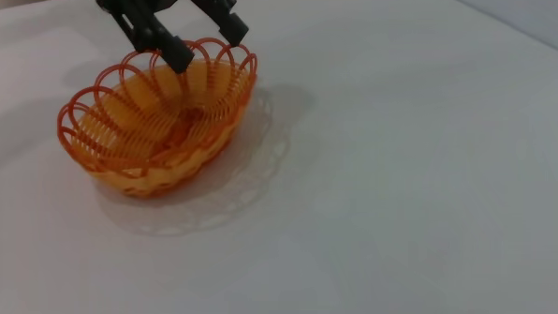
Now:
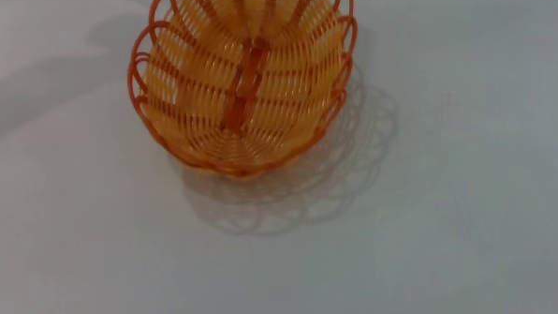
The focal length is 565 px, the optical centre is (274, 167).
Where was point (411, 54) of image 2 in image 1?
[396, 95]
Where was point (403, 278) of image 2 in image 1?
[391, 296]
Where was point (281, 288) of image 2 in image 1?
[282, 307]
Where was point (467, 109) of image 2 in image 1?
[447, 144]
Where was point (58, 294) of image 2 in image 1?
out of view
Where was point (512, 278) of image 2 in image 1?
[488, 294]
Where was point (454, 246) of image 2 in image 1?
[436, 267]
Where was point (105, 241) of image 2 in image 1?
[121, 269]
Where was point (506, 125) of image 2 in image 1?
[482, 158]
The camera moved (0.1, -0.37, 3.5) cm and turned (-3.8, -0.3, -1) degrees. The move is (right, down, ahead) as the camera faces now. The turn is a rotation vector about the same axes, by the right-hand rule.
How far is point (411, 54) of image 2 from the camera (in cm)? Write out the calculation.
Match in image 1: (396, 95)
Lens distortion: small
With the camera's turn undone = (396, 95) rotated by (3.8, 0.3, 1) degrees = (402, 59)
Parallax in x = 402 − 411 = -9 px, too small to triangulate
Estimated depth ≈ 43.4 cm
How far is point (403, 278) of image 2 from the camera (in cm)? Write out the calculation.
Match in image 1: (391, 296)
Lens distortion: small
With the camera's turn undone = (391, 296) rotated by (3.8, 0.3, 1) degrees = (391, 259)
Parallax in y = 259 − 278 = -19 px
Pixels from centre = 259 − 167 = 92 px
Depth = (focal length × move down − pixels from centre × move ahead) ÷ parallax = (565 × (-0.37) − 92 × 3.5) ÷ (-19) = (-209.05 − 322) ÷ (-19) = -531.05 ÷ (-19) = 27.9 cm
